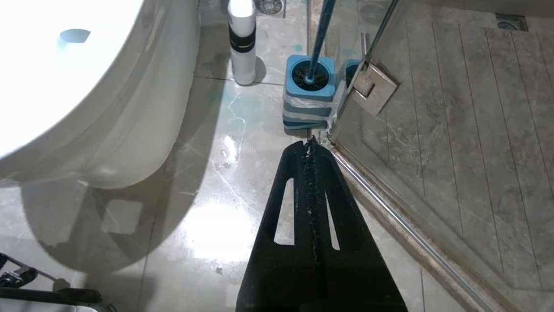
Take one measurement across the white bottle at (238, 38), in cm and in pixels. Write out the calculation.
Physical span ~ 5.4 cm
Edges: (229, 39), (255, 37)
Span in pixels = sqrt((255 - 229)**2 + (39 - 37)**2) = 26 px
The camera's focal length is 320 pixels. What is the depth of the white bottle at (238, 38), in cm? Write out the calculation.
Depth = focal length * physical span / span in pixels = 320 * 5.4 / 26 = 66.5 cm
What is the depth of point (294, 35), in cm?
88.1
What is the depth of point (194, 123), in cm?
77.9
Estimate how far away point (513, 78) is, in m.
0.35
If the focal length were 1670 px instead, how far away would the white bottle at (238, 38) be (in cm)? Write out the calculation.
Depth = focal length * physical span / span in pixels = 1670 * 5.4 / 26 = 346.8 cm
